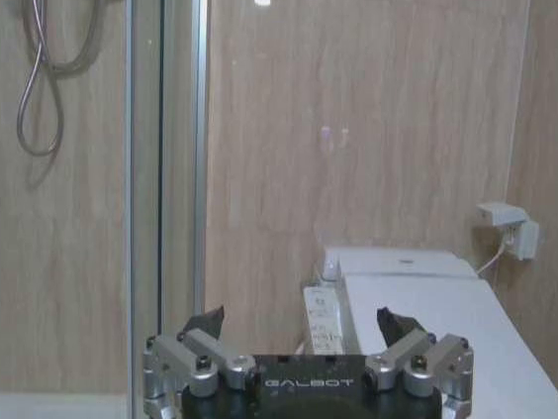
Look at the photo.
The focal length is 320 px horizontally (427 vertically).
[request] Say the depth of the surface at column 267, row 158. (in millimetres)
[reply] 1070
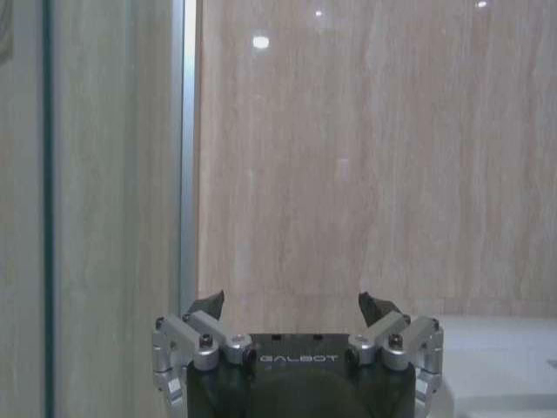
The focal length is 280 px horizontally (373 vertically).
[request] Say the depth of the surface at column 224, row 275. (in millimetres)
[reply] 605
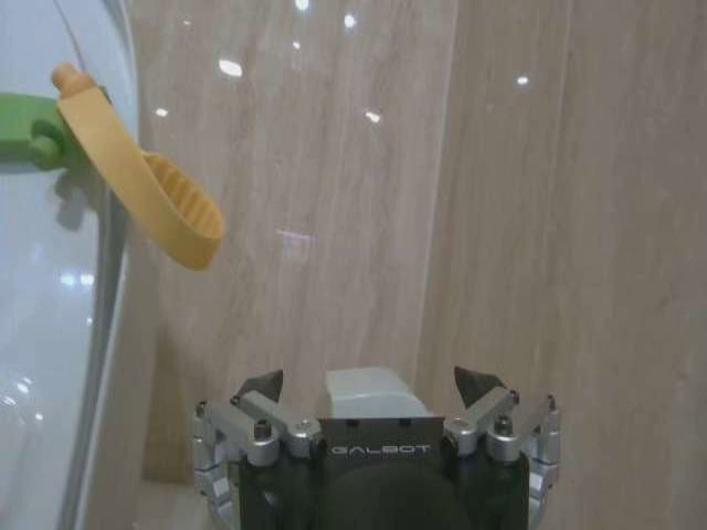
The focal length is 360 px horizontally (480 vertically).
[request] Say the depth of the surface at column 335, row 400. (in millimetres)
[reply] 395
